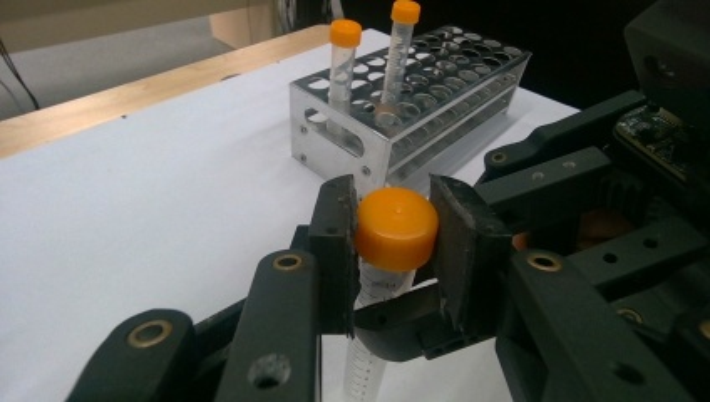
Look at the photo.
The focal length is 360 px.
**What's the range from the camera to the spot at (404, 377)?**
8.1 in

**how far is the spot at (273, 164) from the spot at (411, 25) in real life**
6.4 in

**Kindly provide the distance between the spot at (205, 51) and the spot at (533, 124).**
80.6 in

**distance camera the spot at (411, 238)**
3.7 in

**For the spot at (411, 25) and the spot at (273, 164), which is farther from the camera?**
the spot at (273, 164)

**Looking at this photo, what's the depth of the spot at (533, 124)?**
16.5 in

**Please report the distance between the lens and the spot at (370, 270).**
4.0 in

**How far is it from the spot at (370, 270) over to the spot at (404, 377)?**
5.2 in

